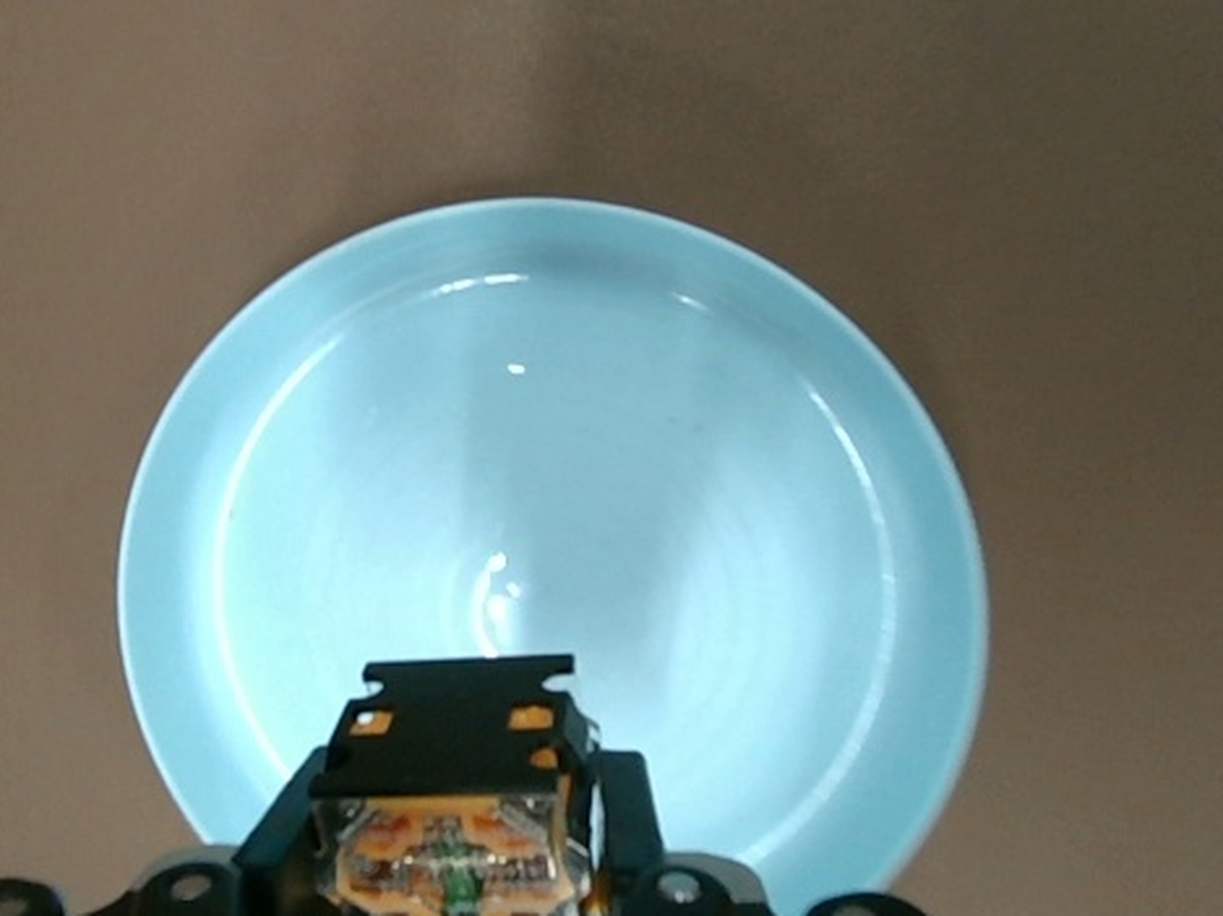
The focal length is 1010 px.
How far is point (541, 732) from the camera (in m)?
0.134
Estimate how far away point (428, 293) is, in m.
0.209
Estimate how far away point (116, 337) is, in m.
0.229
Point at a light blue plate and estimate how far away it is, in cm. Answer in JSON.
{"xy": [517, 426], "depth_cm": 21.5}
